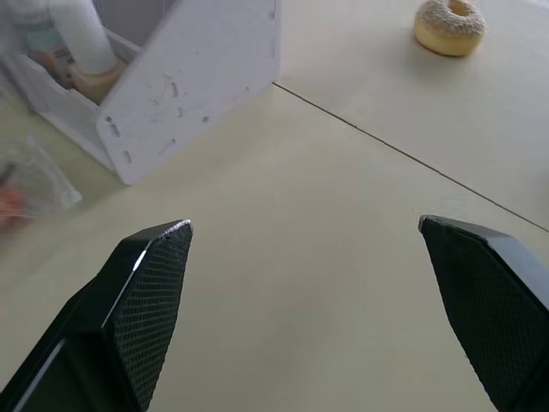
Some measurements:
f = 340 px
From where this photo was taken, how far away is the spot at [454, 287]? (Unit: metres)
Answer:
Approximately 0.082 metres.
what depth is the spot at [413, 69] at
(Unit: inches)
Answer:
Approximately 14.5 inches.
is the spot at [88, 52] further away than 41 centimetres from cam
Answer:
no
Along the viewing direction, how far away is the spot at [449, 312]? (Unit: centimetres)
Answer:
Approximately 8.4 centimetres.
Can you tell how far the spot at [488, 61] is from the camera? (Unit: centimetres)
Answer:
Somewhere near 38.4 centimetres.
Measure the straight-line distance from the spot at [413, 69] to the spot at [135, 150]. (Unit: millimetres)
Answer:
Around 303 millimetres, point to point.
